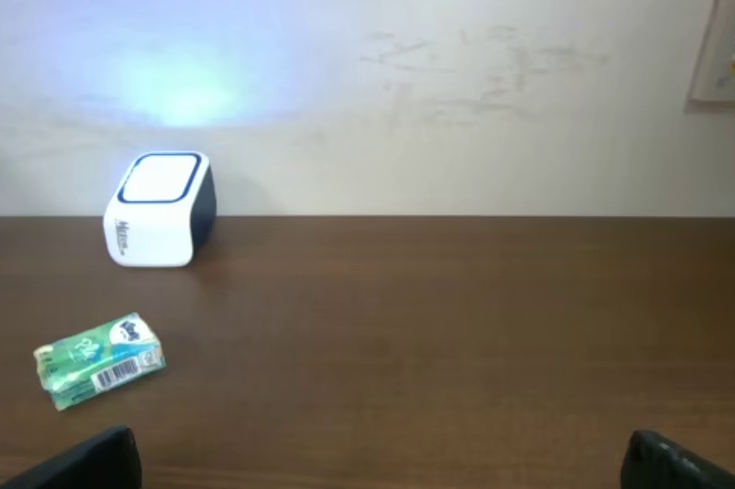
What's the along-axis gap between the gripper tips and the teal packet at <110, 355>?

approximately 0.218 metres

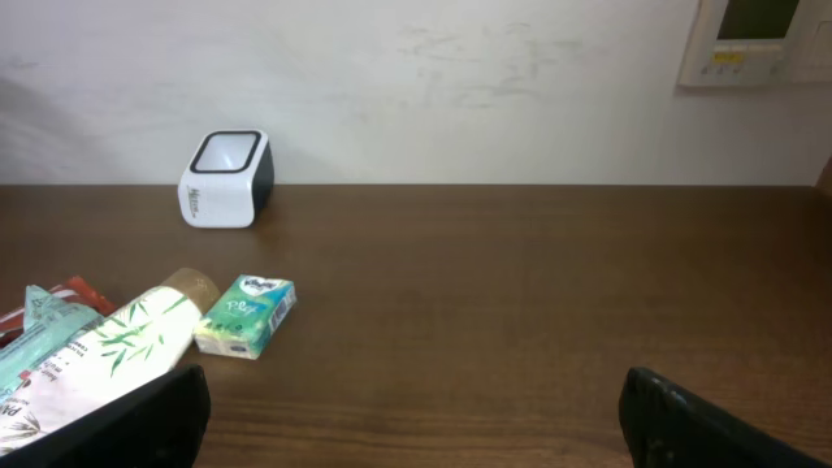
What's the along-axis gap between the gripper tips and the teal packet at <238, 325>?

approximately 0.190 metres

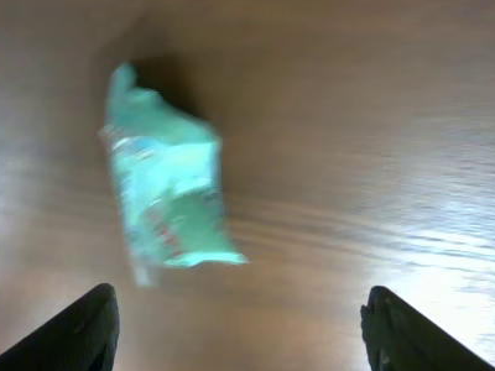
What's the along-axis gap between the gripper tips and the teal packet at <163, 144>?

approximately 0.112 metres

